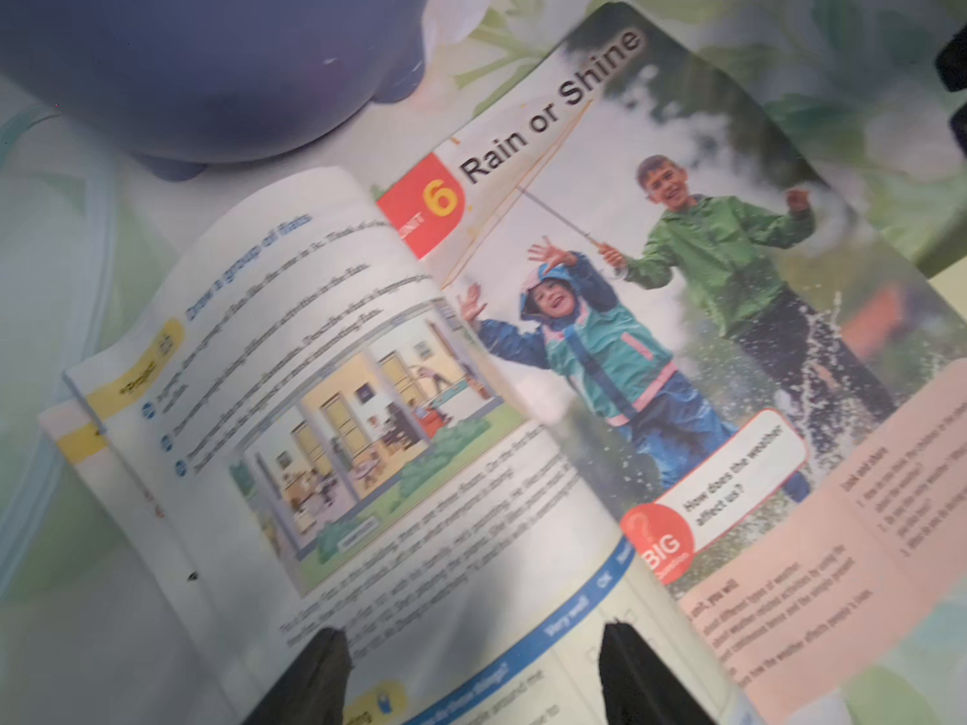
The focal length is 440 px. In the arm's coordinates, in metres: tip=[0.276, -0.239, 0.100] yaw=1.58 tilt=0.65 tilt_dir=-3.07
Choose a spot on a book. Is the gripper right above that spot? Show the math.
Book: pixel (511, 407)
Going straight down, the gripper lands at: (486, 559)
Offset right in the image ~ 0.010 m
Offset up in the image ~ 0.052 m
Image right, in the arm's axes = (cos(yaw), sin(yaw)) = (cos(1.58), sin(1.58)) = (-0.009, 1.000)
Image up, in the arm's axes = (-sin(yaw), cos(yaw)) = (-1.000, -0.009)
Move = offset right * image right + offset up * image up = 0.010 * (-0.009, 1.000) + 0.052 * (-1.000, -0.009) = (-0.052, 0.010) m
Goal = tip + move = (0.276, -0.239) + (-0.052, 0.010) = (0.224, -0.229) m
Length of the move = sqrt((-0.052)**2 + 0.010**2) = 0.053 m
Lined up (within 0.02 m)? 0.053 >= 0.02, so no
